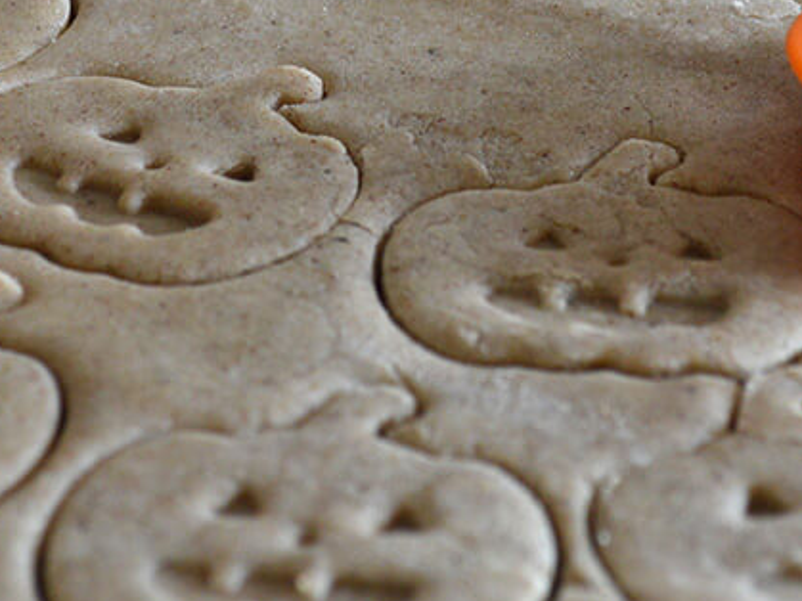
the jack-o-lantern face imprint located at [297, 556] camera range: 345 millimetres
